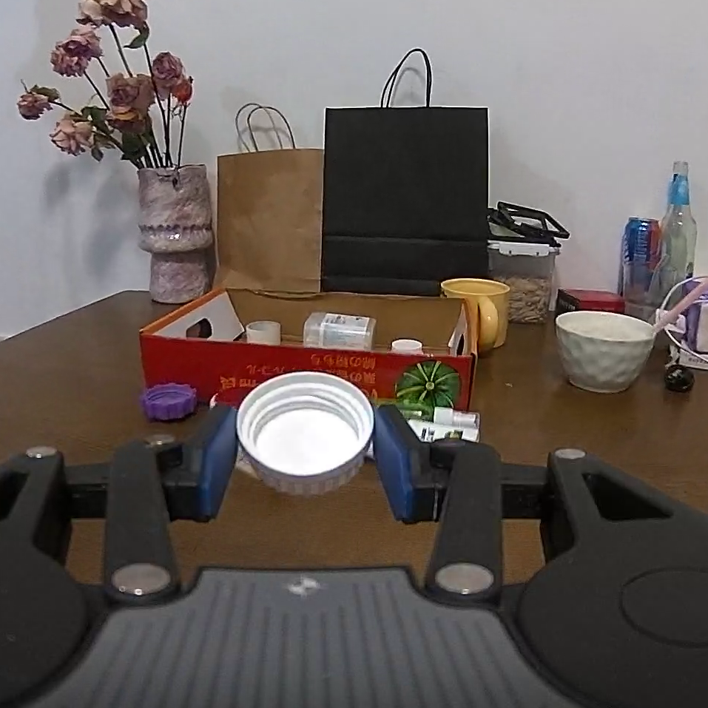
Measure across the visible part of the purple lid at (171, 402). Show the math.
True span ≈ 5.3 cm
Endpoints: (141, 402), (196, 402)
Apparent span = 196 - 141 = 55 px
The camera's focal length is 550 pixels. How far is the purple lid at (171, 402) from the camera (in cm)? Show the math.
Distance = focal length * true span / apparent span = 550 * 5.3 / 55 = 53.0 cm
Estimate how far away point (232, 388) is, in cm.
53.1
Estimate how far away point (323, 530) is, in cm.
34.6
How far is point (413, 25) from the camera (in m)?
0.858
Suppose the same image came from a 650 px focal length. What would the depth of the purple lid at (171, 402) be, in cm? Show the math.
Distance = focal length * true span / apparent span = 650 * 5.3 / 55 = 62.6 cm
